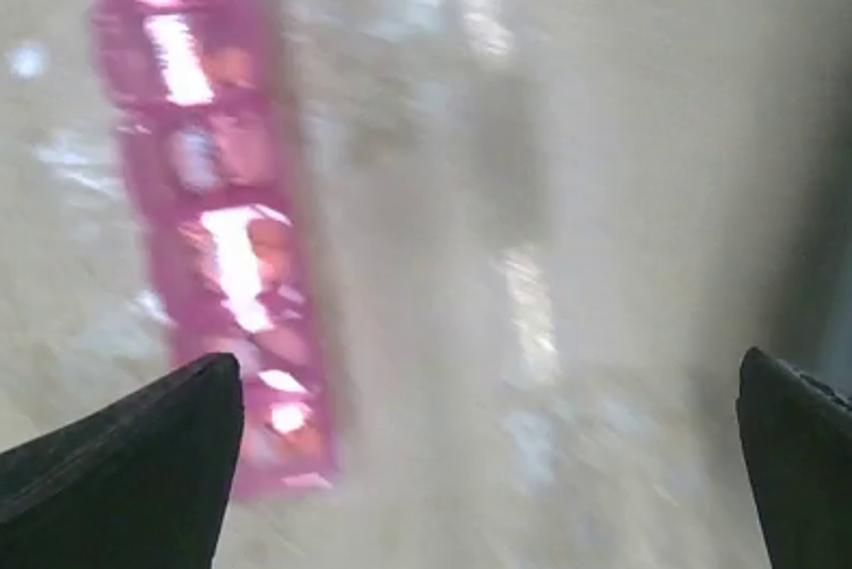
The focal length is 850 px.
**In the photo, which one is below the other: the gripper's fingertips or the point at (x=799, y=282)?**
The gripper's fingertips appear below the point at (x=799, y=282) in the photo.

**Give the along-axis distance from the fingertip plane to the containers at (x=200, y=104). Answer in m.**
0.092 m more.

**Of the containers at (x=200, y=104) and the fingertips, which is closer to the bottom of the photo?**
The fingertips are nearer the bottom of the photo than the containers at (x=200, y=104).

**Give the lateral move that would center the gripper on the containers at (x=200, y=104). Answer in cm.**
7.6 cm to the left, roughly.

